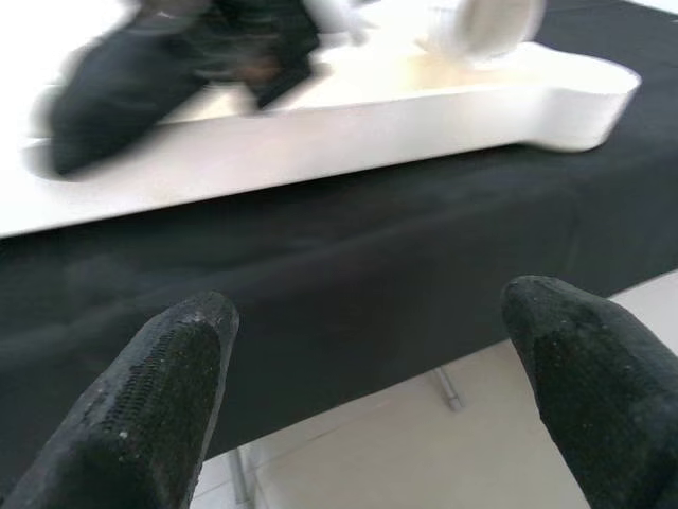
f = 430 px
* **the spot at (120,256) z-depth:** 20.2 cm
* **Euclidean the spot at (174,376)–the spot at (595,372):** 6.7 cm
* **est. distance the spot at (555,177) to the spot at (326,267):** 15.9 cm
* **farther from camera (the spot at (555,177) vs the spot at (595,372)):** The spot at (555,177)
